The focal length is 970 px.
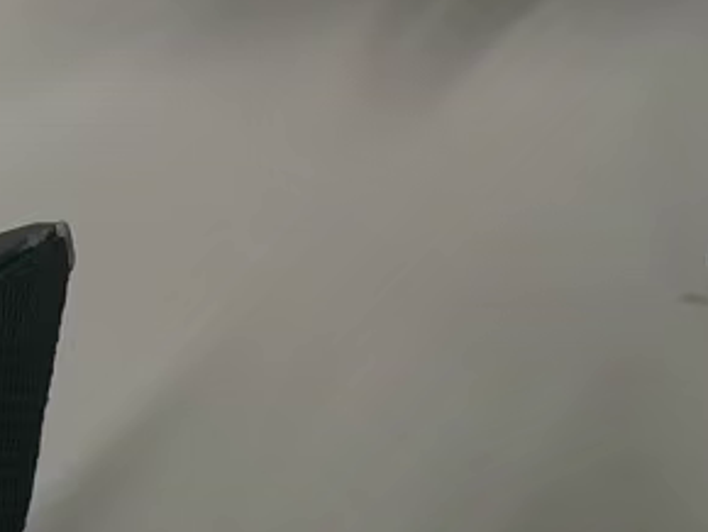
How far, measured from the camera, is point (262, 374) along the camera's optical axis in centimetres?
17.5

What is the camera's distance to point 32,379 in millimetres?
92

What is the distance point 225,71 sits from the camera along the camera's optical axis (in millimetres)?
239

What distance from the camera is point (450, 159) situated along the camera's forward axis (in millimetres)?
217

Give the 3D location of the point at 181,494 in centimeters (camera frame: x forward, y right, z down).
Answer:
(15.8, -2.8, 3.6)

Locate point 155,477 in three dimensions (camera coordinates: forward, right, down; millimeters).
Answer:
(160, -32, 34)

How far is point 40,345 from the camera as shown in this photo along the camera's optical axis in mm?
95

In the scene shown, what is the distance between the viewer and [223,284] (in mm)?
189

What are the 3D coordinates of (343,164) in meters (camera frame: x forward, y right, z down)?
(0.215, -0.002, -0.023)

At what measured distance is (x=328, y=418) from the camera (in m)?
0.168

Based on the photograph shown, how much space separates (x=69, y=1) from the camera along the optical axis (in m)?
0.261

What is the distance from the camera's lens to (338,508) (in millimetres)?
157
